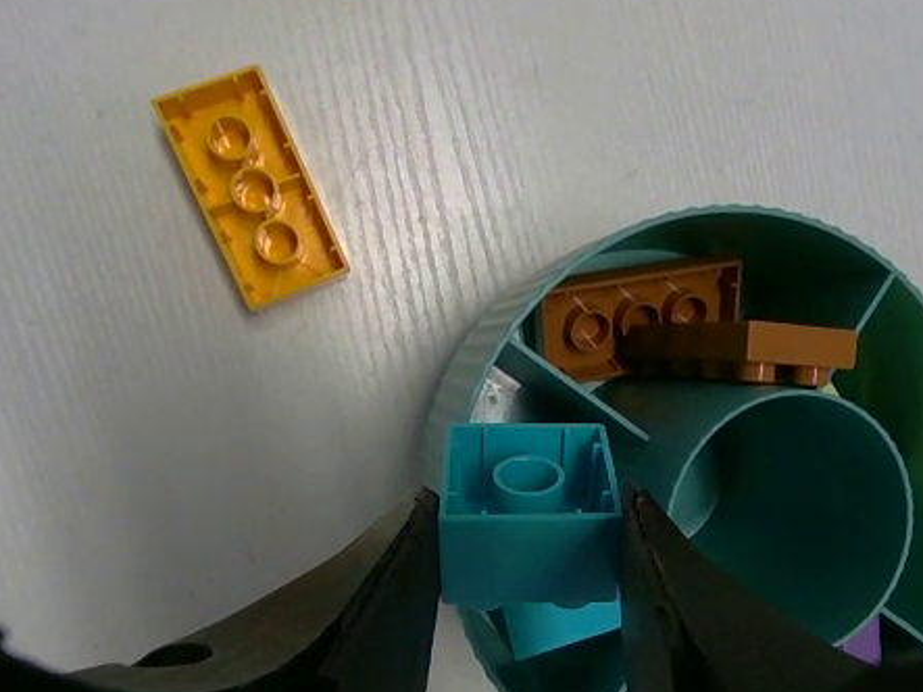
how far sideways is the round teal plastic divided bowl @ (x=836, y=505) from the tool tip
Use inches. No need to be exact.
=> Right by 3 in
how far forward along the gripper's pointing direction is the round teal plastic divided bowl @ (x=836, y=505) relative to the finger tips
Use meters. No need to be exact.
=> 0.03 m
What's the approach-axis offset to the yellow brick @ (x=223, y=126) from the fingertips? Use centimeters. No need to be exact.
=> 13 cm
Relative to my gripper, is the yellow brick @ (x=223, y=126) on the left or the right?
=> Left
